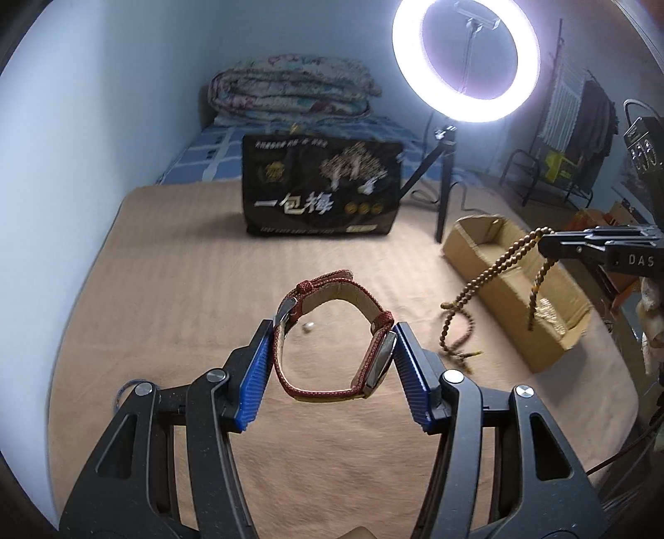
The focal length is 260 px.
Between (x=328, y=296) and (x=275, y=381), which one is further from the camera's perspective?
(x=275, y=381)

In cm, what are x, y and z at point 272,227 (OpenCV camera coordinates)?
(-9.0, -5.2, 37.2)

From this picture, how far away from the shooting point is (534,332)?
23.6cm

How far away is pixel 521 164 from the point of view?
5.299ft

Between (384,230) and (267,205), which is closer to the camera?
(267,205)

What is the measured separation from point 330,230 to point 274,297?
145mm

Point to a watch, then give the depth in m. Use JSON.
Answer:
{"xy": [332, 340], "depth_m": 0.267}

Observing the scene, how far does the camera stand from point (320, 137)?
0.320 metres

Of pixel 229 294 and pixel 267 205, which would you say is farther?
pixel 267 205

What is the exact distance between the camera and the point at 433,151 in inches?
15.85

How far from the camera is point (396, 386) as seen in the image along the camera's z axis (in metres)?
0.232

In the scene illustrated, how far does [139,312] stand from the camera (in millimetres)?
244

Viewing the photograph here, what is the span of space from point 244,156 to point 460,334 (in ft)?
1.202

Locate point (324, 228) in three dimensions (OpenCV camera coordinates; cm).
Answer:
(-1.2, -5.1, 38.7)

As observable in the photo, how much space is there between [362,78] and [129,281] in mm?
1085

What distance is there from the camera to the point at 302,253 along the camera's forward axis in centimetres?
36.2

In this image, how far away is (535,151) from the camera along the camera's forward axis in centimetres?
143.0

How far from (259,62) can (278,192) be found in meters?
0.836
